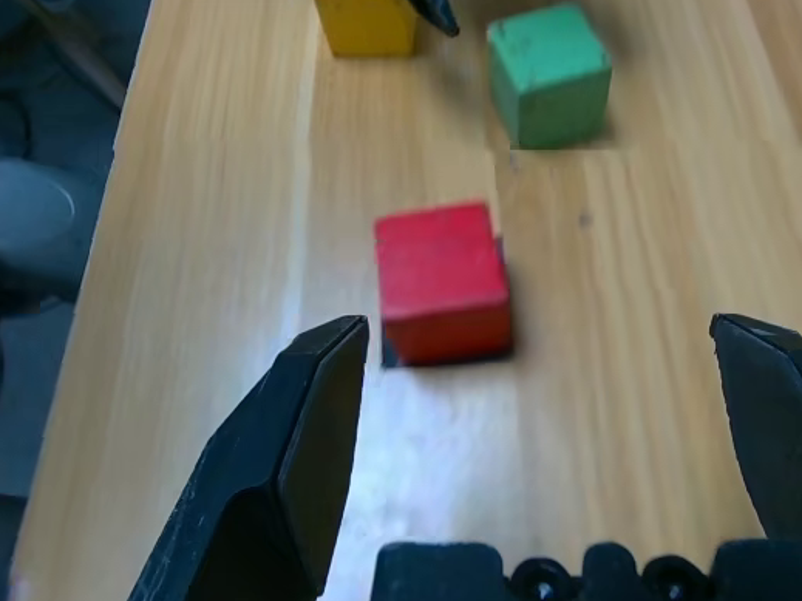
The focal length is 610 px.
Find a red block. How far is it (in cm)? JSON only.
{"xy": [442, 274], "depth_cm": 19.6}
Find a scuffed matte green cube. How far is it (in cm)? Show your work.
Position in the image: (552, 67)
Edges: (535, 11), (568, 144)
Size in the image = sqrt((568 - 535)^2 + (144 - 11)^2) = 137 px
Real size: about 5.6 cm
Depth = focal length * real size / size in the image = 610 * 5.6 / 137 = 24.9 cm
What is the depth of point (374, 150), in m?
0.27
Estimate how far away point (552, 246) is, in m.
0.24
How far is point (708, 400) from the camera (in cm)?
21.1
